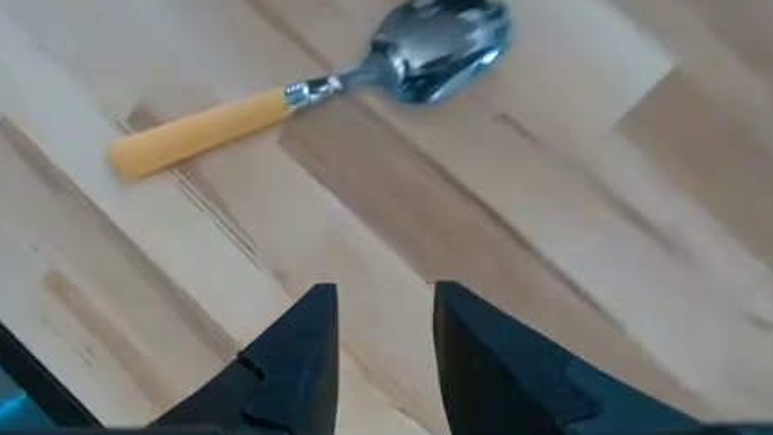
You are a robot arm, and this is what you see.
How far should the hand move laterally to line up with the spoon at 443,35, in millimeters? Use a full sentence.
Taken left-right from the claw, the spoon at 443,35 is located 31 mm right.
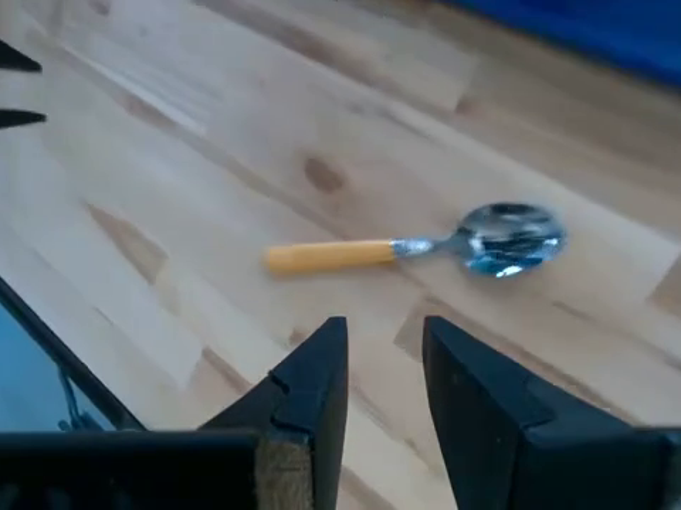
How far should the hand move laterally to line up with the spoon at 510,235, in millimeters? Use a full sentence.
Taken left-right from the claw, the spoon at 510,235 is located 81 mm right.
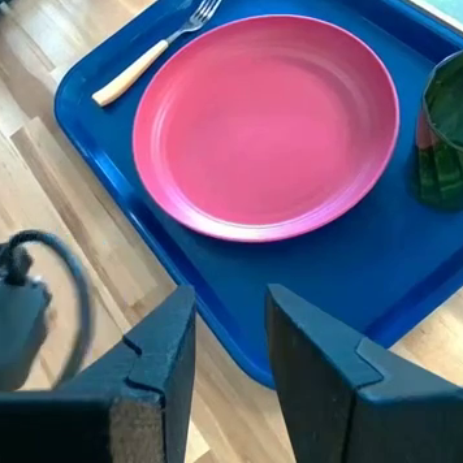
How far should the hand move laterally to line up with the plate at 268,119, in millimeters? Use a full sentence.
Taken left-right from the claw, the plate at 268,119 is located 64 mm right.
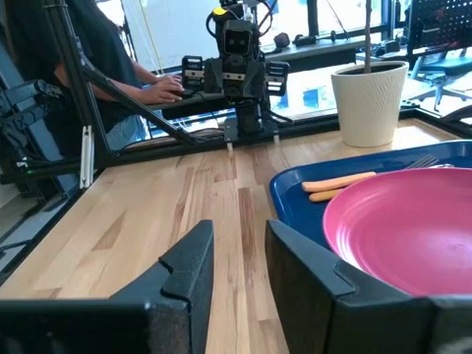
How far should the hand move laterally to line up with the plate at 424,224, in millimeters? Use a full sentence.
Taken left-right from the claw, the plate at 424,224 is located 225 mm right.
